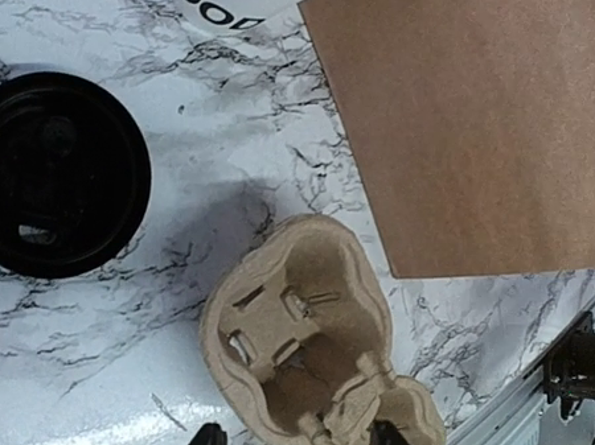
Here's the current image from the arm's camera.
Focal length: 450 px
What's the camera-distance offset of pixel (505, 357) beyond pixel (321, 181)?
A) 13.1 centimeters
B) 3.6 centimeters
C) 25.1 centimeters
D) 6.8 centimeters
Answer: A) 13.1 centimeters
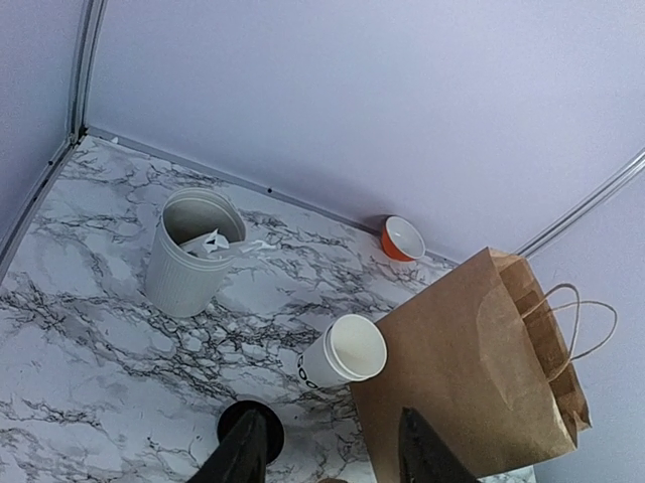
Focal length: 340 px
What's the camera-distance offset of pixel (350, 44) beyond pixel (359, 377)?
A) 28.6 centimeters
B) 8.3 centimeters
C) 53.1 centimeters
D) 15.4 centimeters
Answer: B) 8.3 centimeters
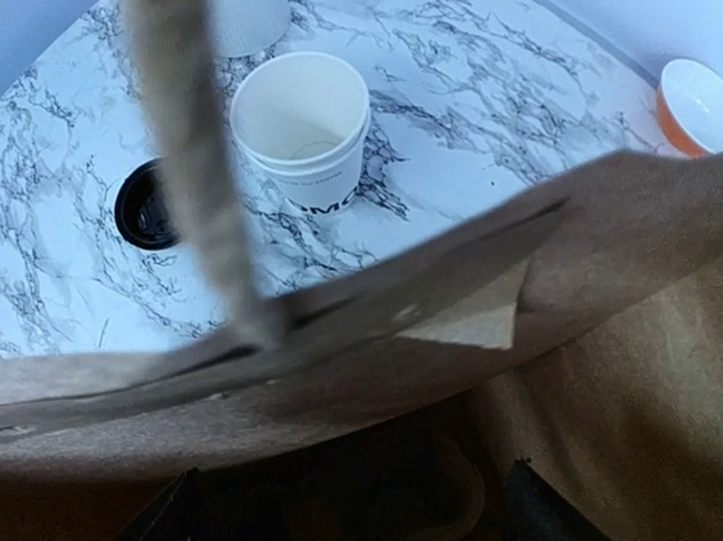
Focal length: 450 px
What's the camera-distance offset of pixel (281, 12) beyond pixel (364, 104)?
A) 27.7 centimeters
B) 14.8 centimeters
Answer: B) 14.8 centimeters
